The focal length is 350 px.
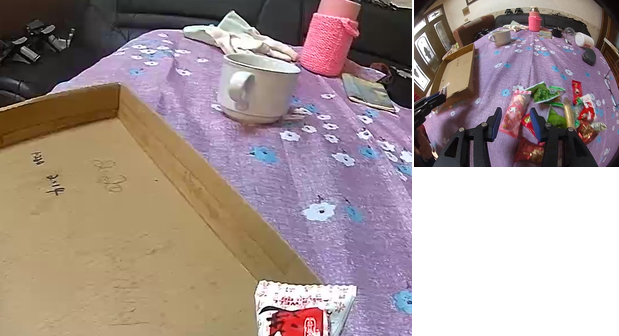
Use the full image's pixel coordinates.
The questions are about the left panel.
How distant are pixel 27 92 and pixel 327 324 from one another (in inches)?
50.33

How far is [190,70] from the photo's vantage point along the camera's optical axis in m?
0.521

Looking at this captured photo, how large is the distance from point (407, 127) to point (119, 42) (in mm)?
1334

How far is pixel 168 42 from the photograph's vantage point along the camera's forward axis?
24.16 inches

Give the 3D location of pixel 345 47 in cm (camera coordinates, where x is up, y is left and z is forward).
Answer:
(22.2, -22.5, 55.4)

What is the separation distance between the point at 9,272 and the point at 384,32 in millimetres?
1615

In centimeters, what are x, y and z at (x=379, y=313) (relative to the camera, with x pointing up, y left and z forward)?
(-9.2, -11.2, 19.2)

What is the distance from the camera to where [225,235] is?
0.235 m

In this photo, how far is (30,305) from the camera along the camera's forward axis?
0.581ft

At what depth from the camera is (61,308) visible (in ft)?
0.585

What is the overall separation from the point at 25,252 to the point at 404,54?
1627 mm

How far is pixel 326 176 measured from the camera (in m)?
0.310

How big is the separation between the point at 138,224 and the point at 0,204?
0.119m

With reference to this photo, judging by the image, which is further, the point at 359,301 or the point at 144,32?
the point at 144,32

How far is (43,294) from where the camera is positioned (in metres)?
0.185

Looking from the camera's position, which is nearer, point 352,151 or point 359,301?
point 359,301

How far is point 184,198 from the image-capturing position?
27.1 cm

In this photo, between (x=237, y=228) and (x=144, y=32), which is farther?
(x=144, y=32)

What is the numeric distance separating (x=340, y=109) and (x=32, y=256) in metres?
0.412

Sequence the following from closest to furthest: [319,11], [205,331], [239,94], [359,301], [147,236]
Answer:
[205,331], [359,301], [147,236], [239,94], [319,11]

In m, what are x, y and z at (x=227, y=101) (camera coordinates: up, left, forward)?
(0.071, -0.021, 0.370)

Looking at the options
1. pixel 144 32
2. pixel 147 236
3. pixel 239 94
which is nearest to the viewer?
pixel 147 236

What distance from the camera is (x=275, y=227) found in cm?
25.5
